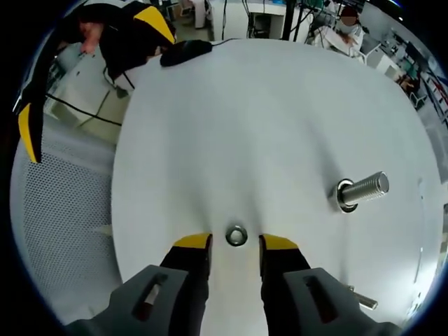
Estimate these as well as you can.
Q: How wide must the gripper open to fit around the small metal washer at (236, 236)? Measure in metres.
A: Just about 0.019 metres.
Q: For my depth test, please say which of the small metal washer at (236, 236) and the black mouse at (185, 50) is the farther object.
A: That's the black mouse.
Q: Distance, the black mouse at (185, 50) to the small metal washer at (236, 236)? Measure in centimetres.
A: Roughly 30.7 centimetres in a straight line.
